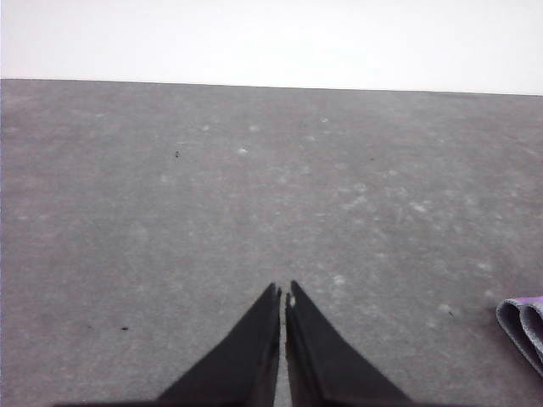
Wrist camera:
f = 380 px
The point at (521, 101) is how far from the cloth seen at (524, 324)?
65.4 cm
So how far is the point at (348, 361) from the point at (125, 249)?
27.0 cm
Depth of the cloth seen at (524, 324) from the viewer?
23.7 cm
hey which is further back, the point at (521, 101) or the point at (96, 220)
the point at (521, 101)
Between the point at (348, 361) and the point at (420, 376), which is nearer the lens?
the point at (348, 361)
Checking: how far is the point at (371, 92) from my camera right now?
73.0 cm
